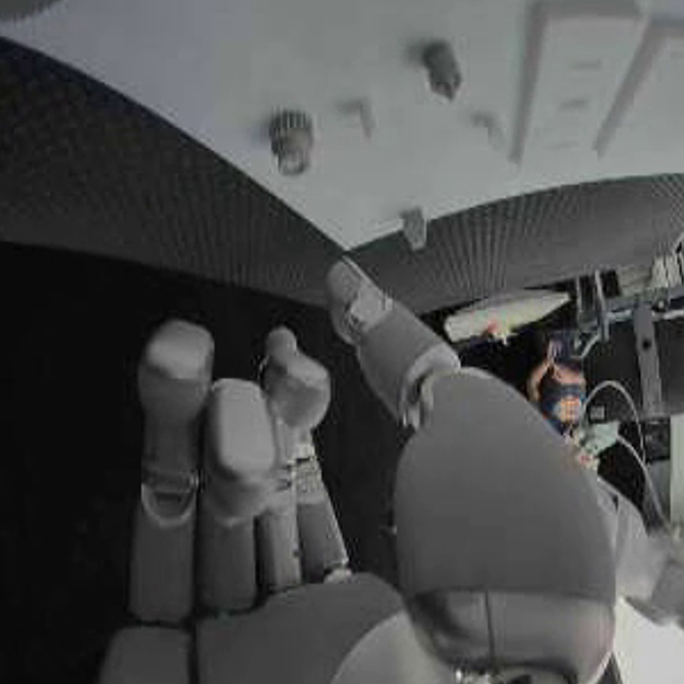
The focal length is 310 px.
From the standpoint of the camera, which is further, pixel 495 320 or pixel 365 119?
pixel 495 320

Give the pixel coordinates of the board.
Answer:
[201, 14]

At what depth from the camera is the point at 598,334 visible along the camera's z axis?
0.923 meters

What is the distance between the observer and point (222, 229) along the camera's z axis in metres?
0.222

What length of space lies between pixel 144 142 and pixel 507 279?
0.553m

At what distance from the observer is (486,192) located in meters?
0.231

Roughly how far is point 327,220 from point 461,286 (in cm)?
35.9

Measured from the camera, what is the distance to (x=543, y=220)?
0.289 m

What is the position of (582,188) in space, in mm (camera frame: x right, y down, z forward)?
(216, -121, 221)

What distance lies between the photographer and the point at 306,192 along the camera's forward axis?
0.203 m

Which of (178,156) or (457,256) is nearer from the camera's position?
(178,156)

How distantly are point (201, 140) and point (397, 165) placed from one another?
11.9cm

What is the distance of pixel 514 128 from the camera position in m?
0.157

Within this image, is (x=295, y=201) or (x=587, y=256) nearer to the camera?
(x=295, y=201)

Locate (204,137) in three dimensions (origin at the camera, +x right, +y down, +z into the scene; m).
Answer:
(-0.067, -0.082, 0.134)

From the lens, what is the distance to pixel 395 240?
309 mm

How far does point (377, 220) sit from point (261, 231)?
97mm

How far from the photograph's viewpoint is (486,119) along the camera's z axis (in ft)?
0.500
